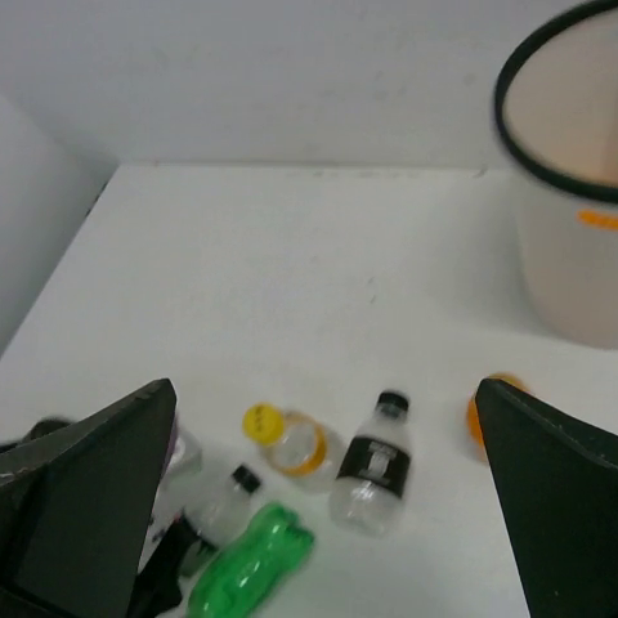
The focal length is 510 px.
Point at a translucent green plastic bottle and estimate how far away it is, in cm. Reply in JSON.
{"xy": [274, 546], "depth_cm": 45.7}
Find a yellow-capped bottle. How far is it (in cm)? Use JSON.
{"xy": [300, 447], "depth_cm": 44.6}
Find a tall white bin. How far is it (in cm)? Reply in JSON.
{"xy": [614, 99], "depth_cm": 42.0}
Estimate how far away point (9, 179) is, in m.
0.84
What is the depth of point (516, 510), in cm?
11.8
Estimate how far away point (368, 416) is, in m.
0.53
